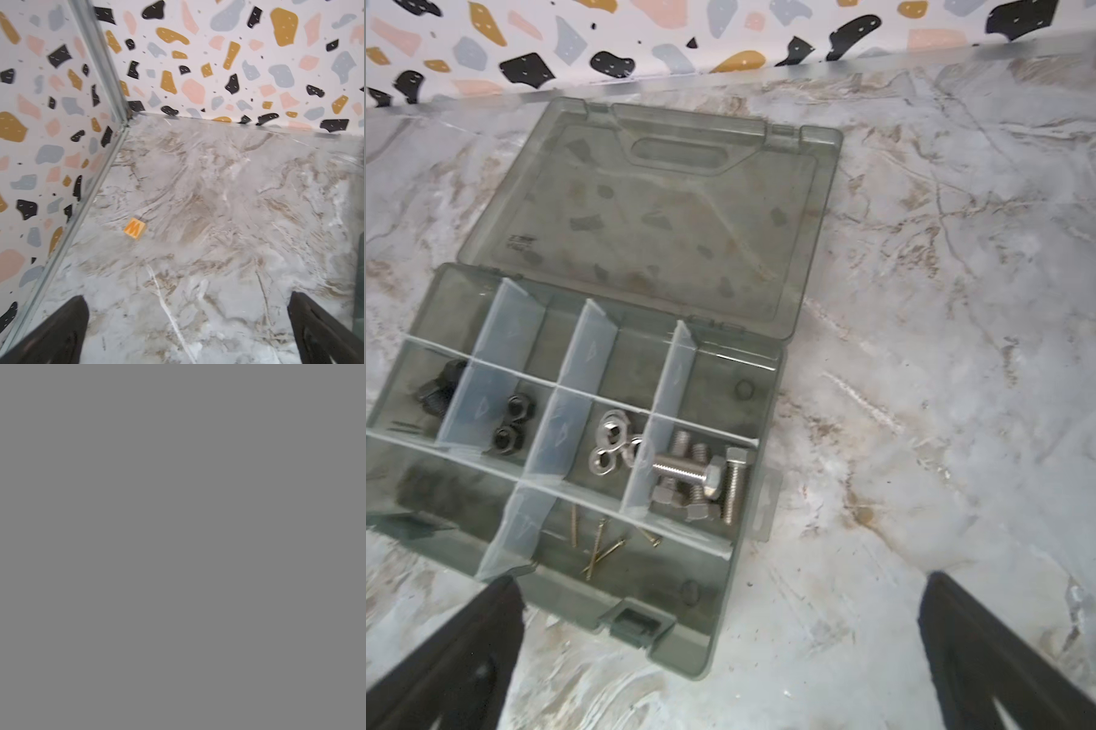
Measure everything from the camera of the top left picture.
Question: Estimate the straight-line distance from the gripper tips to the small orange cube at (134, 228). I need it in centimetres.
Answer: ~29.1 centimetres.

